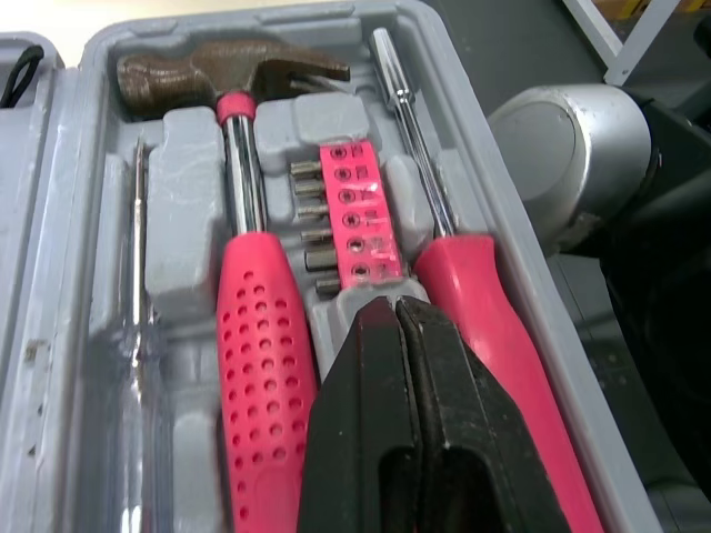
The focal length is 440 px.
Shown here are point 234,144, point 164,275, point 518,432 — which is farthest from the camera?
point 234,144

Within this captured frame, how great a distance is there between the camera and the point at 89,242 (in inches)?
4.29

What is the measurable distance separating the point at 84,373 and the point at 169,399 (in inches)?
0.75

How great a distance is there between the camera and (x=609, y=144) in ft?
0.715

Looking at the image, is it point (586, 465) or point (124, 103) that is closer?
point (586, 465)

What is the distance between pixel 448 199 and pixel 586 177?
0.140 metres

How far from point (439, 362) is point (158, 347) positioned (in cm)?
7.4

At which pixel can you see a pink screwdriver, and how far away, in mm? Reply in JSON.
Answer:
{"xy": [489, 323], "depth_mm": 98}

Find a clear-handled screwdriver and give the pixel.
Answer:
(132, 366)

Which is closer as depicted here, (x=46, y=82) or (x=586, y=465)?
(x=586, y=465)

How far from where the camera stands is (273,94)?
14.5 centimetres

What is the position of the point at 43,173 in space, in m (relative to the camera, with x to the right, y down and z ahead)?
(-0.083, -0.025, 0.114)

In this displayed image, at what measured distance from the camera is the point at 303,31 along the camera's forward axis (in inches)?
5.86

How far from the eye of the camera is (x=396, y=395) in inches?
2.46

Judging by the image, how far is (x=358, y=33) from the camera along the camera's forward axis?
15.2cm

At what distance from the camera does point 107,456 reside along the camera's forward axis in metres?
0.090

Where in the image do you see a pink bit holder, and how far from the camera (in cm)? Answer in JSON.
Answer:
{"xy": [352, 211], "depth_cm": 11.8}

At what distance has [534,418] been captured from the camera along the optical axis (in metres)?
0.088

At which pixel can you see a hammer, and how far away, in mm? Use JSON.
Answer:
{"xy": [251, 323], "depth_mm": 101}

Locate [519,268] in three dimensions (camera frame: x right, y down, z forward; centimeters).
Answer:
(3.9, 0.0, 10.7)

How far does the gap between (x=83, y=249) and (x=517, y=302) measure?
0.352 feet
